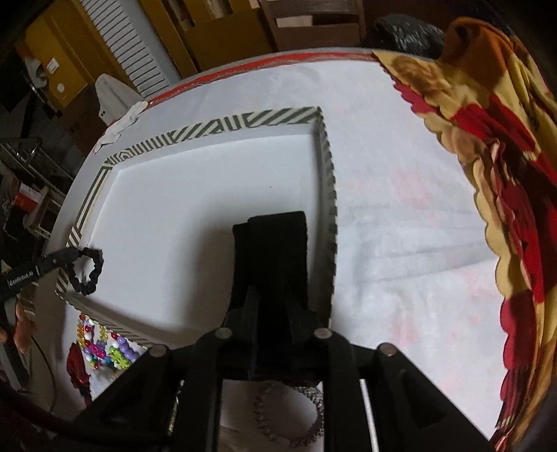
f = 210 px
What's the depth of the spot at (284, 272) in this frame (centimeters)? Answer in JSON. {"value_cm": 11.2}
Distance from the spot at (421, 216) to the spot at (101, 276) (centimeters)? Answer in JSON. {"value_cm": 34.6}
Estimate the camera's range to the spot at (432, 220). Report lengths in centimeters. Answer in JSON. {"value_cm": 14.4}
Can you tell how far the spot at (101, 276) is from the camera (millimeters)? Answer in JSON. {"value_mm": 199}
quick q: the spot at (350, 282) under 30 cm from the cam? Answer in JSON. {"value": true}
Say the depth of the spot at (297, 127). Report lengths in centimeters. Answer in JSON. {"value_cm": 20.2}
